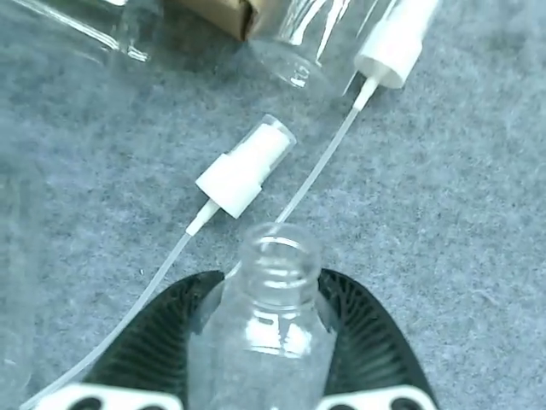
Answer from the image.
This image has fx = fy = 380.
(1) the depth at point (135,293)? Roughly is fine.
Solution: 171 mm.
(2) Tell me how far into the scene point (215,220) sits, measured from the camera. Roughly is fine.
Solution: 170 mm.
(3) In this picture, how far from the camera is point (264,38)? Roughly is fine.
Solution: 159 mm.
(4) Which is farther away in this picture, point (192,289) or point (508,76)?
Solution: Point (508,76).
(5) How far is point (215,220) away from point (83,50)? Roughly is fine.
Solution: 87 mm.
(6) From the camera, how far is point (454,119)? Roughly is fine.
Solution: 176 mm.
